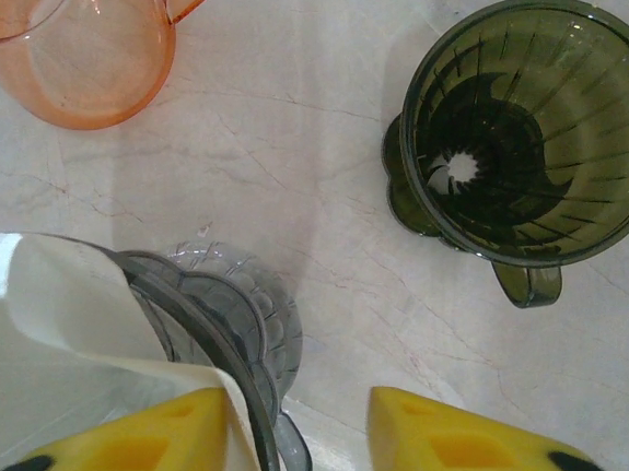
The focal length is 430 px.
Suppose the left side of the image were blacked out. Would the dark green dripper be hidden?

no

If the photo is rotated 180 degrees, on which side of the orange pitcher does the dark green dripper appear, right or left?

left

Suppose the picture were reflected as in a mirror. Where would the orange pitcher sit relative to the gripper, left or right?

right

